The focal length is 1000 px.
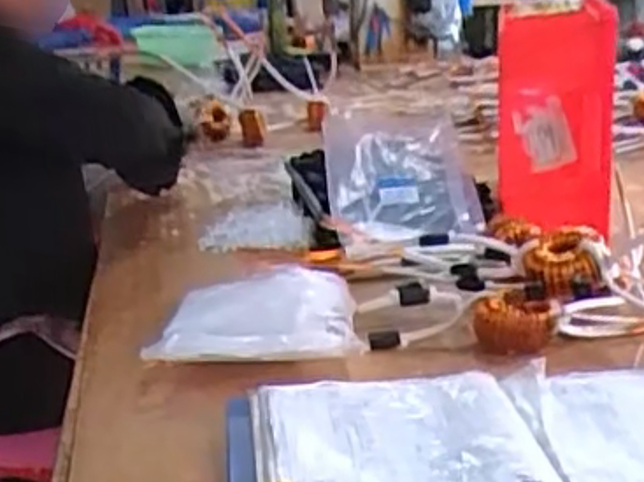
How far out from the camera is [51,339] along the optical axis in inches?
57.06

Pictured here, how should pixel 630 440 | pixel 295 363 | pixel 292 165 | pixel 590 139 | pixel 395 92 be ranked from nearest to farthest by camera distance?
pixel 630 440, pixel 295 363, pixel 590 139, pixel 292 165, pixel 395 92

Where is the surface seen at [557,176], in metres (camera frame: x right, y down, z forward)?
(0.315, -0.086, 1.370)

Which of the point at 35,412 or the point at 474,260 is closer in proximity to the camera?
the point at 474,260

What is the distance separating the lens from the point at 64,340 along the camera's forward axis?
145.9 centimetres

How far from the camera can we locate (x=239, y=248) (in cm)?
140.1

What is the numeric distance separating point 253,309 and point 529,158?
0.524 metres

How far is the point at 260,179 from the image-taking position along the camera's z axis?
1849 mm

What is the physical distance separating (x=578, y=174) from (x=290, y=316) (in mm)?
539

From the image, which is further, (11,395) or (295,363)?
(11,395)

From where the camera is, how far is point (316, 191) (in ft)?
5.033

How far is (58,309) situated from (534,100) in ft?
2.368

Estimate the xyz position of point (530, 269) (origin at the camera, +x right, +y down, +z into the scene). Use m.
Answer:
(0.212, 0.029, 1.028)

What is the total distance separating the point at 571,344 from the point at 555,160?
0.407 m

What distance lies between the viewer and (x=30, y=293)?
141.9 centimetres

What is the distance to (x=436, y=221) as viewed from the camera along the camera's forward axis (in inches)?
52.14

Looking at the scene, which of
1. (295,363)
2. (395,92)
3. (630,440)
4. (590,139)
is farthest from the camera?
(395,92)

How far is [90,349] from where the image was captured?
3.468 feet

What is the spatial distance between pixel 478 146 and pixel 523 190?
0.727m

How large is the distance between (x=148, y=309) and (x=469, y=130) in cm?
116.1

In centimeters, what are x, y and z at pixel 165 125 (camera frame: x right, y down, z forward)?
(-22.7, -16.8, 145.1)

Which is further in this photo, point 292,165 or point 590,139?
point 292,165

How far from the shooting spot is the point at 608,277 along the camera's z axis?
3.331 ft
